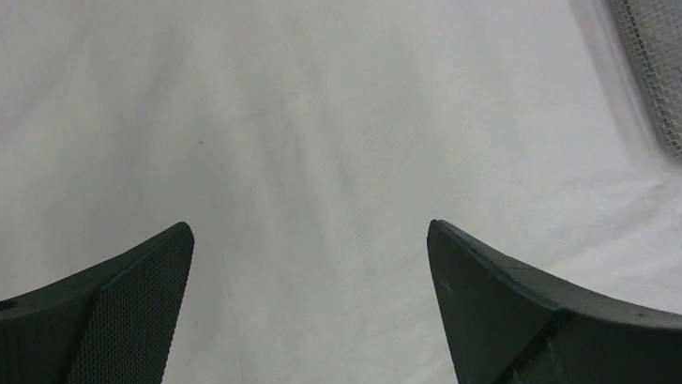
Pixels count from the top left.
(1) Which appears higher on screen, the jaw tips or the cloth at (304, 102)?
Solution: the cloth at (304, 102)
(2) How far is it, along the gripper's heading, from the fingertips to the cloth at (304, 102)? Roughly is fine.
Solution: 0.15 meters
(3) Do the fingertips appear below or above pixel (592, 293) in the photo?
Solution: above
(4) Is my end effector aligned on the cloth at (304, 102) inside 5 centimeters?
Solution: no
